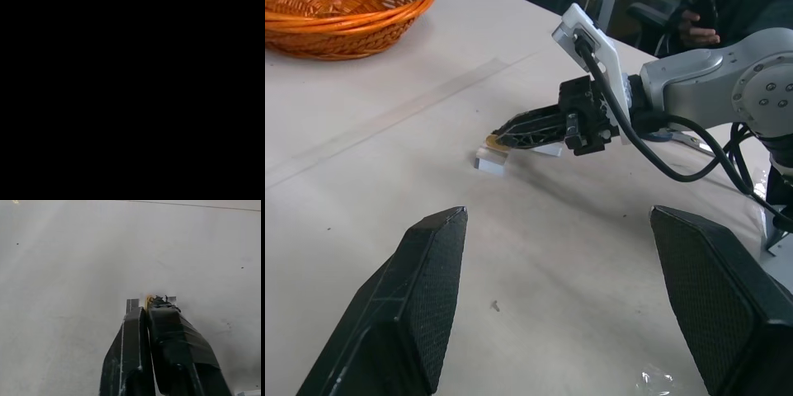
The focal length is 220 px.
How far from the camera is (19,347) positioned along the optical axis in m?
0.132

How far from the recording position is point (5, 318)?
14.5 centimetres

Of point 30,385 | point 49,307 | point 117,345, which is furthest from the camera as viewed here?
point 49,307

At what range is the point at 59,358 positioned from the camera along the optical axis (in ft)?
0.413

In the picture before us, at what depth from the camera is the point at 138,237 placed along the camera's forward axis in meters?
0.170

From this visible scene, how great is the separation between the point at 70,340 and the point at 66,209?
13.2 centimetres

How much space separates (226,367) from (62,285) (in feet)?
0.377

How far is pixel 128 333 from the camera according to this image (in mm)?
73

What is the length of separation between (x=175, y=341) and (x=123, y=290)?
8.4 cm

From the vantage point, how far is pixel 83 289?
150 mm

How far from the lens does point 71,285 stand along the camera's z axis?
0.501 feet

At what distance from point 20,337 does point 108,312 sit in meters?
0.058

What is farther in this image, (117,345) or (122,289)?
(122,289)

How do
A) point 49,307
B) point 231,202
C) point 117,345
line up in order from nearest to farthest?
1. point 117,345
2. point 49,307
3. point 231,202

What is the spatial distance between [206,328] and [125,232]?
0.325 ft

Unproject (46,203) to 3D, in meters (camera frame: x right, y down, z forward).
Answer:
(-0.082, -0.093, 0.211)

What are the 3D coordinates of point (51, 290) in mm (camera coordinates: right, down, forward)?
(-55, -5, 153)

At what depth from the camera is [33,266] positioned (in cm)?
16.7

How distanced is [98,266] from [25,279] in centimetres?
5.6

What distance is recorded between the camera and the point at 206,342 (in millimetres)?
68

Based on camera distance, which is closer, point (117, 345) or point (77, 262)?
point (117, 345)

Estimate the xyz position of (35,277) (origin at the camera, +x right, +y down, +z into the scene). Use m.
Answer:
(-0.071, -0.015, 0.161)

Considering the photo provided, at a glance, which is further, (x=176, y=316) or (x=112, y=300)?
(x=112, y=300)
